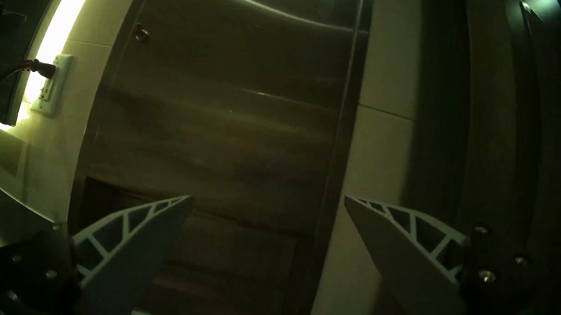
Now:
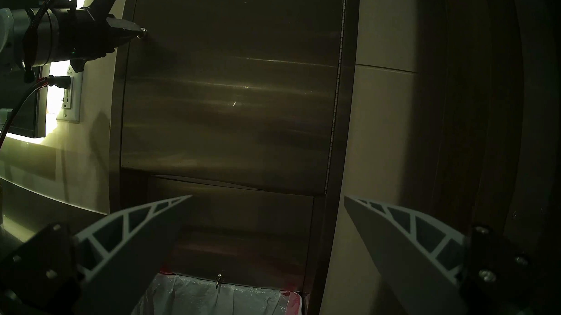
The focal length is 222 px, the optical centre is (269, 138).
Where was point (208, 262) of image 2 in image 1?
[168, 301]
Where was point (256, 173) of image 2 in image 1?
[239, 206]
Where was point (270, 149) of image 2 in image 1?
[259, 182]
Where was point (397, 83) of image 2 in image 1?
[394, 129]
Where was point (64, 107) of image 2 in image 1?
[41, 98]
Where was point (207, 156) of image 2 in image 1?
[187, 181]
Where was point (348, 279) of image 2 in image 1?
out of view
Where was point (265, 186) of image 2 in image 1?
[247, 223]
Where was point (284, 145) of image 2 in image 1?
[274, 179]
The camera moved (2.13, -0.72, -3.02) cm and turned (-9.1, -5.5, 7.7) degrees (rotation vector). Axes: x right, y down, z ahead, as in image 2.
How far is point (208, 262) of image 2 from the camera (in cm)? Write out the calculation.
In image 1: (168, 301)
Lens distortion: too large to triangulate
Depth by eye ≈ 47.2 cm
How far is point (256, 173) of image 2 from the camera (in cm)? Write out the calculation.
In image 1: (239, 206)
Lens distortion: small
Corrected for the turn = (239, 206) rotated by (9.1, 5.5, -7.7) degrees = (268, 171)
Shift in x = 268 - 256 = 12 px
Pixels from centre = 268 - 269 = -1 px
Depth = (focal length × move right - pixels from centre × move ahead) / shift = (222 × 2.13 - (-1) × (-3.02)) / 12 = (472.86 - 3.02) / 12 = 469.84 / 12 = 39.2 cm
